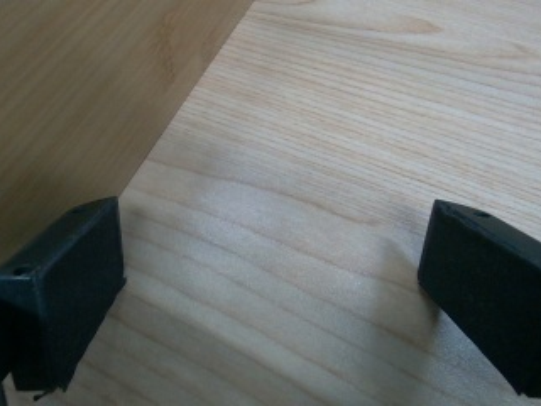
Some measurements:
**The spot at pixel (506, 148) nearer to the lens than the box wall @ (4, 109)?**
no

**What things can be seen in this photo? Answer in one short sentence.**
Two black gripper fingers, a pale surface with a wood grain pattern, and a browner upright panel at the upper left.

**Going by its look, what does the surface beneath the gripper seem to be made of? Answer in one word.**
Wood

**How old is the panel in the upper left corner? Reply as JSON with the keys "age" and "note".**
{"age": null, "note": "The photo can't show how old the panel is."}

